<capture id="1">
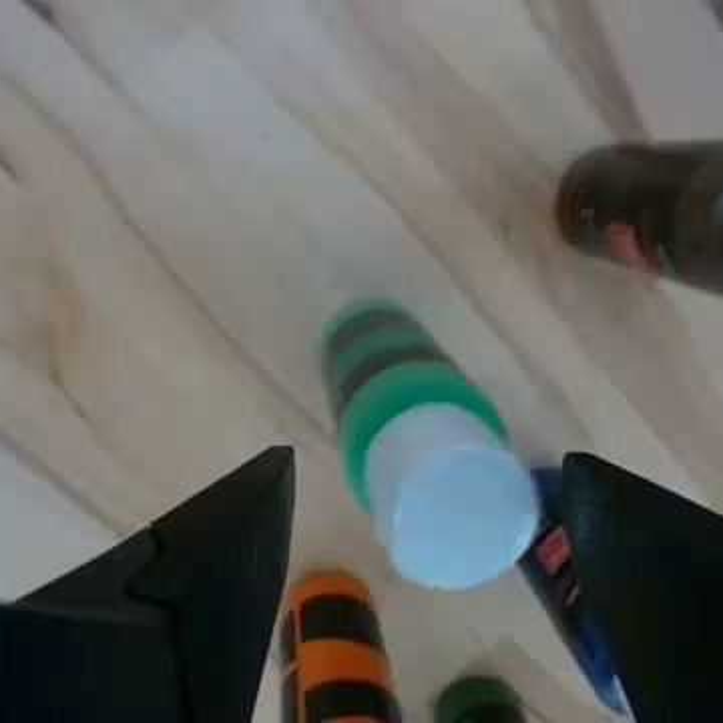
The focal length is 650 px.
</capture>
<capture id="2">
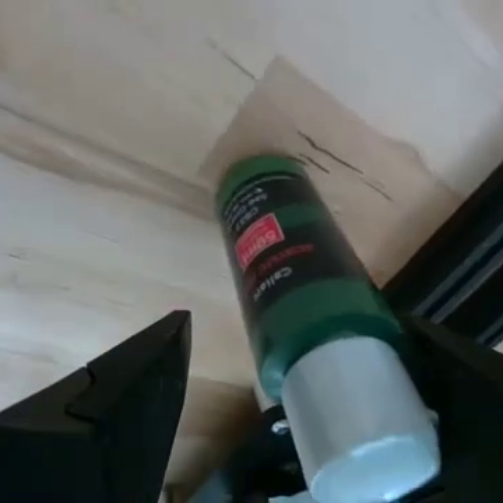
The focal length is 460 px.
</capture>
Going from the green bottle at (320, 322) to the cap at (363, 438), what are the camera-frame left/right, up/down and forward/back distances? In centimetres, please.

right: 0.4, down: 1.5 and back: 1.8

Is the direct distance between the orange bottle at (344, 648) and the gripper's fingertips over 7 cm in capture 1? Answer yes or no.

yes

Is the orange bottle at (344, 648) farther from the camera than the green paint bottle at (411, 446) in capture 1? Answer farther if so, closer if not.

farther

